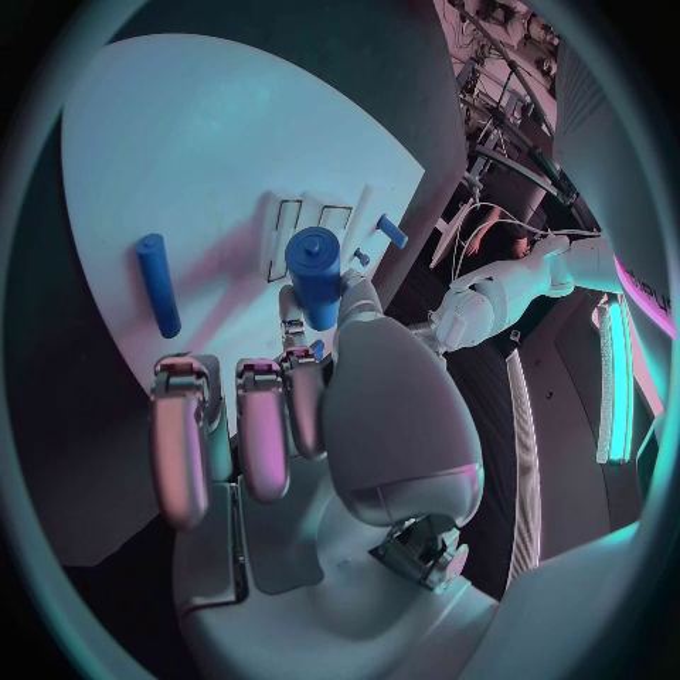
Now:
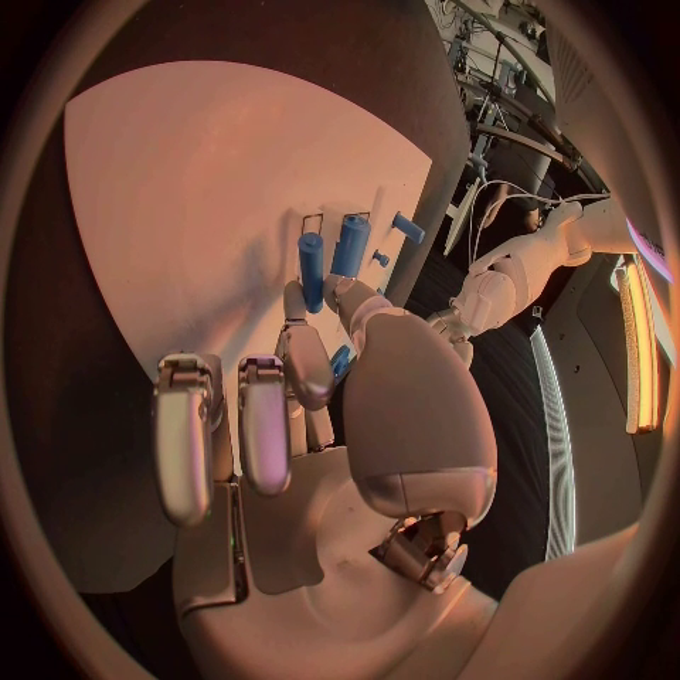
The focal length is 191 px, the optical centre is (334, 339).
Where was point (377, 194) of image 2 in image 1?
[363, 193]
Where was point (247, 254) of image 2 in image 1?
[222, 231]
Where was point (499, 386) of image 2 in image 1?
[472, 401]
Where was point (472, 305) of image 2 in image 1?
[449, 321]
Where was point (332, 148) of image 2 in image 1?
[320, 138]
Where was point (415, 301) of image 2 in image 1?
[397, 308]
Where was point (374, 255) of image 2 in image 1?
[355, 253]
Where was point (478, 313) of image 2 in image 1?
[453, 331]
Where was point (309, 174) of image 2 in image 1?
[293, 161]
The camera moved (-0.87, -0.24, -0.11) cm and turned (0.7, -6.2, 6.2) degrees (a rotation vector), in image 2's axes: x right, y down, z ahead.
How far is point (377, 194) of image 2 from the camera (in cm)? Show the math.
Same point in image 1: (363, 193)
Lens distortion: too large to triangulate
Estimated depth ≈ 17.7 cm
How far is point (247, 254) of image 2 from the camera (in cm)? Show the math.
Same point in image 1: (222, 231)
Lens distortion: too large to triangulate
Estimated depth ≈ 10.5 cm
